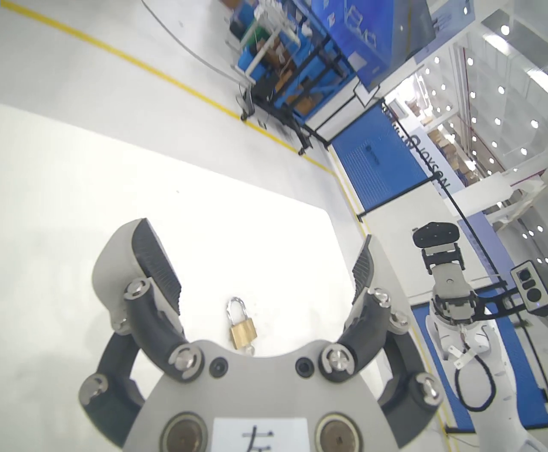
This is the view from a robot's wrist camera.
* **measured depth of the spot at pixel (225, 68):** 2.347 m.
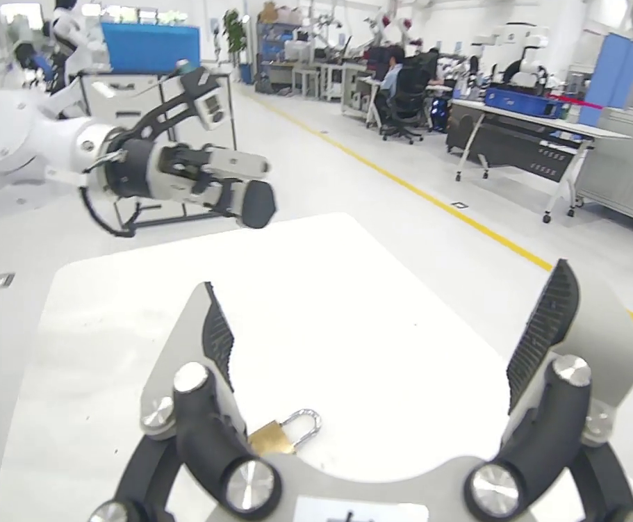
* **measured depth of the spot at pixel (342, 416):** 0.379 m.
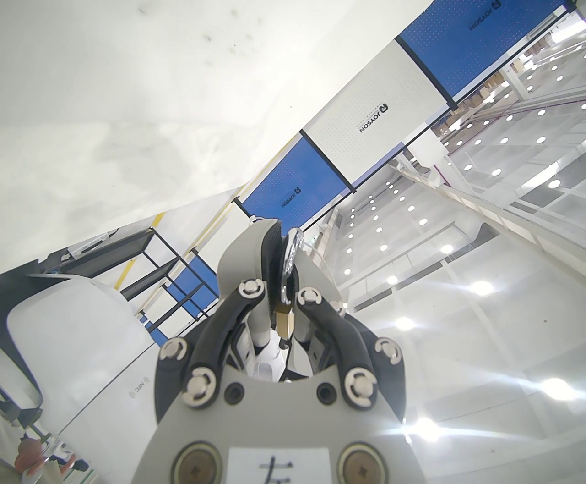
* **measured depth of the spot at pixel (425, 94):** 2.238 m.
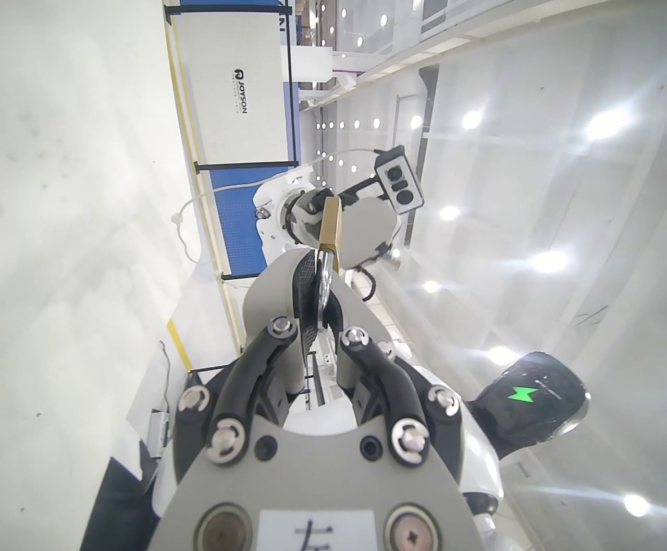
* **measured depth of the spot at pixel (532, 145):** 5.443 m.
